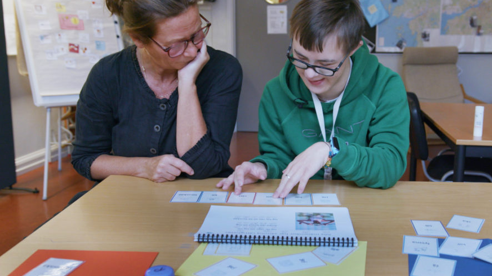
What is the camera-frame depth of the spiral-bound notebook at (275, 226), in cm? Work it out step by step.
Edges: (202, 223), (353, 227)
Actual size across the line of sight ≈ 32.9 cm
Size in the image = sqrt((353 - 202)^2 + (227 - 223)^2) = 151 px
Focal length ≈ 430 px
Depth = focal length * actual size / size in the image = 430 * 32.9 / 151 = 93.7 cm
